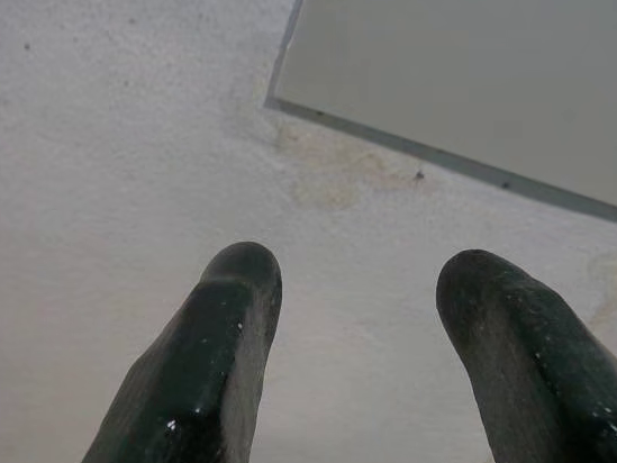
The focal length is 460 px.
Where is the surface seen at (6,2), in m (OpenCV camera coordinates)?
(-0.132, -0.100, 0.201)

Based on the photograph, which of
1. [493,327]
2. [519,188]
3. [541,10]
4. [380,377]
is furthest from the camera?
[380,377]

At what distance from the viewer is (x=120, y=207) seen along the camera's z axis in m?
0.253

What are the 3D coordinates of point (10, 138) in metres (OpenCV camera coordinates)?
(-0.149, -0.047, 0.231)

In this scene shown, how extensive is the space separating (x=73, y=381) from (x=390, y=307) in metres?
0.225

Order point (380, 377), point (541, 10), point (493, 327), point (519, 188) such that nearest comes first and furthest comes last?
point (493, 327)
point (541, 10)
point (519, 188)
point (380, 377)

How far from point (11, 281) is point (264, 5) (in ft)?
0.712

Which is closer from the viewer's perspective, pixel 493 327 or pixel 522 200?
pixel 493 327

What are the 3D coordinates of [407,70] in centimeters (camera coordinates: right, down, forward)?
(4.8, -7.9, 21.9)

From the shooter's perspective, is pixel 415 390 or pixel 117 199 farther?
pixel 415 390

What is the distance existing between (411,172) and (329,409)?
7.89 inches

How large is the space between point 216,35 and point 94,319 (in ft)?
0.635

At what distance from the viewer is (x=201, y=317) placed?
6.8cm

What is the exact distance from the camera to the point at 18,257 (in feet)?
0.877

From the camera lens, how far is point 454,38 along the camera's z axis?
0.211m

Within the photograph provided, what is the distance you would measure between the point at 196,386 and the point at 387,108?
0.645ft

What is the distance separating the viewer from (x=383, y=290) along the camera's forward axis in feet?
0.955

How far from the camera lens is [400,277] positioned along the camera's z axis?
28.6 centimetres

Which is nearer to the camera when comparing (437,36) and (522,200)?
(437,36)

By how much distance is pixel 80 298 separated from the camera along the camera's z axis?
0.933 ft

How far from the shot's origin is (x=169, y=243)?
0.873ft

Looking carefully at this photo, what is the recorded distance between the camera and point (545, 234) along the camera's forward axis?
275 millimetres

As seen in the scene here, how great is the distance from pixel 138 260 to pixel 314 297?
0.108 m
